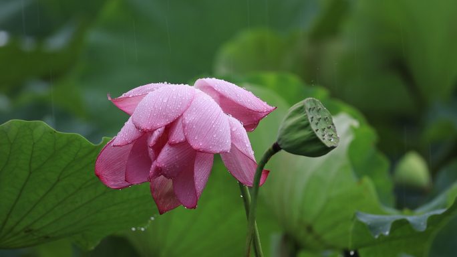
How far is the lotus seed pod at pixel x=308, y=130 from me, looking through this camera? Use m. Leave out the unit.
1.22
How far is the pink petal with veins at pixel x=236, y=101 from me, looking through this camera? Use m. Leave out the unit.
1.24
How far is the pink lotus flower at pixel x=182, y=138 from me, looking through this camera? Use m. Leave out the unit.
1.17
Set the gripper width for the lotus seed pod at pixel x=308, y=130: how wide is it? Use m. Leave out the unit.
0.06
